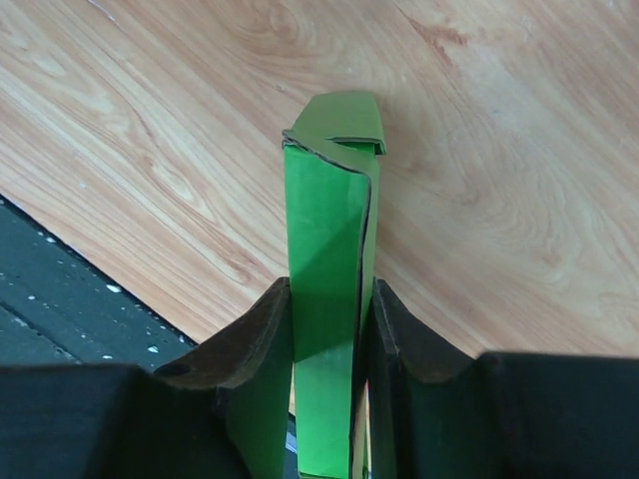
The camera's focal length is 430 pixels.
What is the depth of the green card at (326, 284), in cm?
12.4
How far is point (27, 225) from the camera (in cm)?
23.2
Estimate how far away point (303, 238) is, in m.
0.116
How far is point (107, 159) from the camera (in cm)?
21.1
